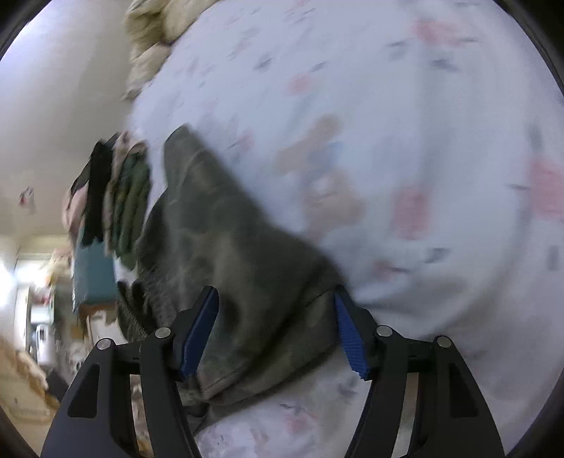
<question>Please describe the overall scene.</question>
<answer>A crumpled dark grey garment lies on a pale fabric surface printed with pink and purple flowers. Several other fabric items, including dark and green ones, are gathered towards the left side. Two dark gripper fingers extend into view from the bottom edge.</answer>
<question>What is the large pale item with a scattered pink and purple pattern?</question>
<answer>A floral fabric sheet</answer>
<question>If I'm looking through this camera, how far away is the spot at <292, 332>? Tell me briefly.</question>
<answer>It's about 4.4 in away.</answer>
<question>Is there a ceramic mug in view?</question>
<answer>No, there is no ceramic mug in view.</answer>
